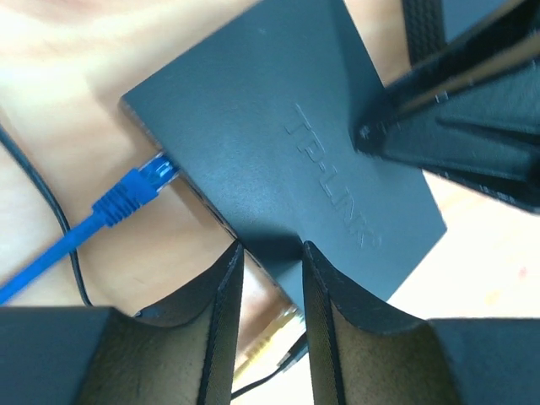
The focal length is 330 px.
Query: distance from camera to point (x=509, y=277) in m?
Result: 0.285
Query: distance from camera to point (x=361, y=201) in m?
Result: 0.160
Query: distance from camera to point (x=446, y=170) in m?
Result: 0.145
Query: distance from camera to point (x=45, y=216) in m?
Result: 0.125
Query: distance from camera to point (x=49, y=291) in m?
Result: 0.129
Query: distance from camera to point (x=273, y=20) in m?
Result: 0.125
